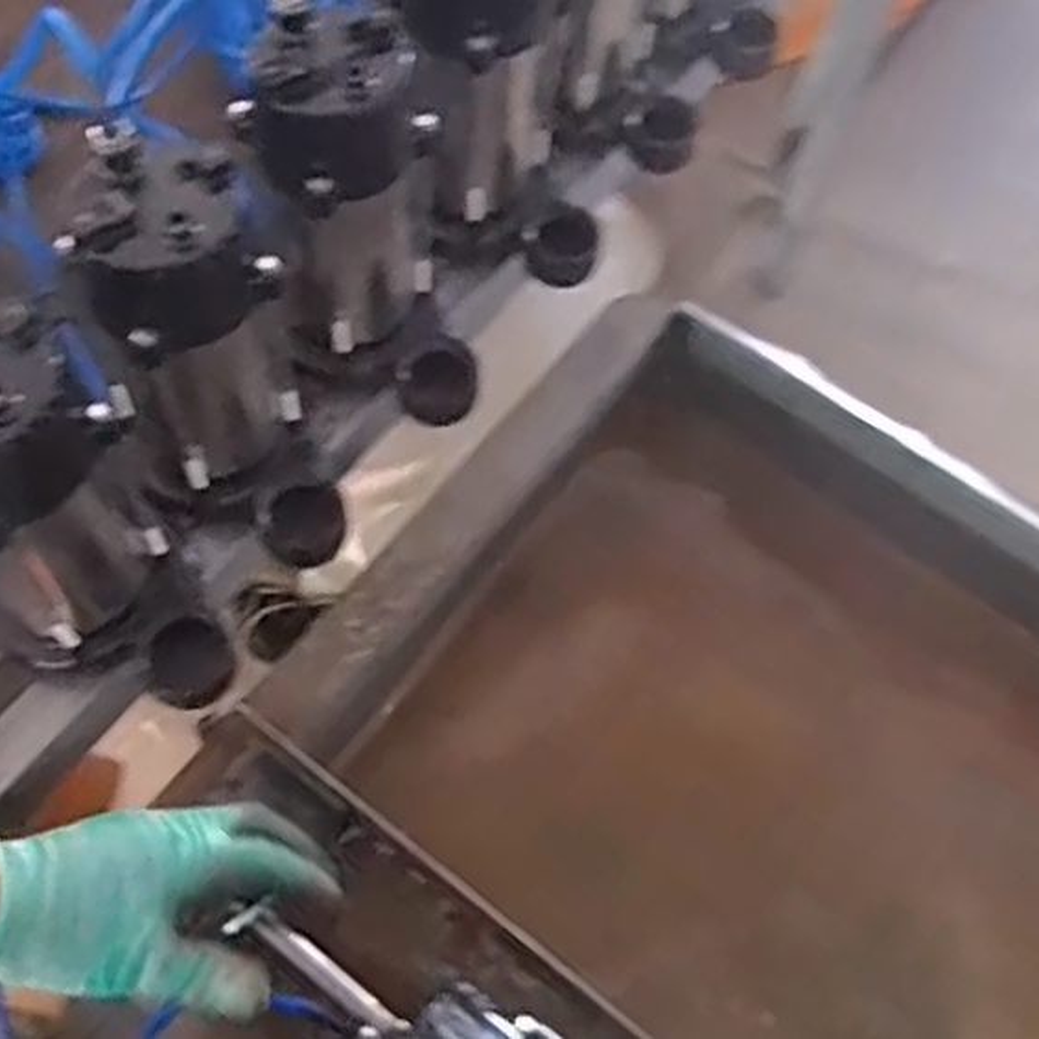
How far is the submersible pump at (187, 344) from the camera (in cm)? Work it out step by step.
Endpoints: (111, 122), (308, 569)
Physical size ≈ 27.1 cm
Apparent size = sqrt((308 - 111)^2 + (569 - 122)^2) = 488 px
Focal length ≈ 1160 px
Depth = focal length * physical size / apparent size = 1160 * 27.1 / 488 = 64.4 cm
